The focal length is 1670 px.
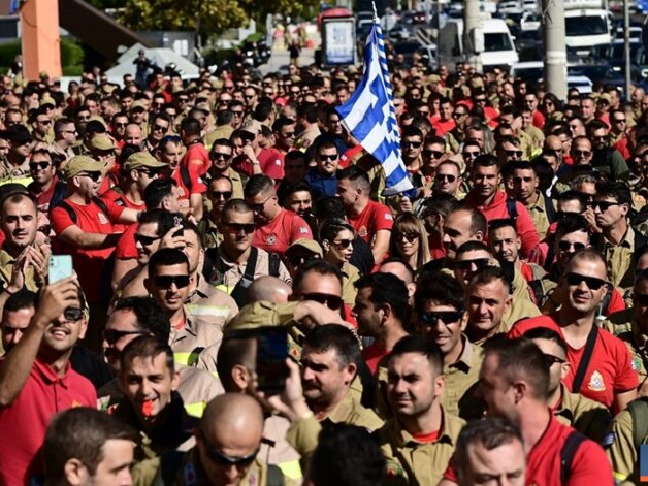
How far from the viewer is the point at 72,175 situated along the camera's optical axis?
12268mm

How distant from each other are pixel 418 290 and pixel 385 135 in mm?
6142

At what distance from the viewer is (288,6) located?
59.1 m

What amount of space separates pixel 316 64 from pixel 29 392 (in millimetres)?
46701

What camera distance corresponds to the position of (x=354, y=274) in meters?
10.9

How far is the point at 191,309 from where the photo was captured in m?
9.85

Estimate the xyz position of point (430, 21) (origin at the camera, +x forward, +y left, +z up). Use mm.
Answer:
(75691, -4847, 10068)

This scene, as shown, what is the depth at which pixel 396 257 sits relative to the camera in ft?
38.6

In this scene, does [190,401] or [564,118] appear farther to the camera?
[564,118]

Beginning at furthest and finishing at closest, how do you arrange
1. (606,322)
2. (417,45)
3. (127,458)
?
(417,45) > (606,322) > (127,458)

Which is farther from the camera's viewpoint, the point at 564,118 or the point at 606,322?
the point at 564,118

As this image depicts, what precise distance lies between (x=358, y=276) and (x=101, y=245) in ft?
6.59

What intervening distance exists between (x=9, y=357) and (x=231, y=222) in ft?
13.4

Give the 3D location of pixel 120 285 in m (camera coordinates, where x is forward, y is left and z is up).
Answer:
(10.57, 1.29, -0.27)

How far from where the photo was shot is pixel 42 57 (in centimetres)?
4862

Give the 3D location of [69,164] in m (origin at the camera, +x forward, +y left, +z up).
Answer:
(12.43, 1.89, 0.58)

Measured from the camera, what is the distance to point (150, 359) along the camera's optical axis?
7.41 m

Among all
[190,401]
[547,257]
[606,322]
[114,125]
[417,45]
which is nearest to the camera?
[190,401]

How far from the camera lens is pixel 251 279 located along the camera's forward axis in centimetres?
1084

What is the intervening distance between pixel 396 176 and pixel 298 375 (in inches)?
319

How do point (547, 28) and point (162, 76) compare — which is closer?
point (547, 28)

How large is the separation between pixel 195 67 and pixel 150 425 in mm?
41731

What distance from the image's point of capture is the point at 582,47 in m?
52.0
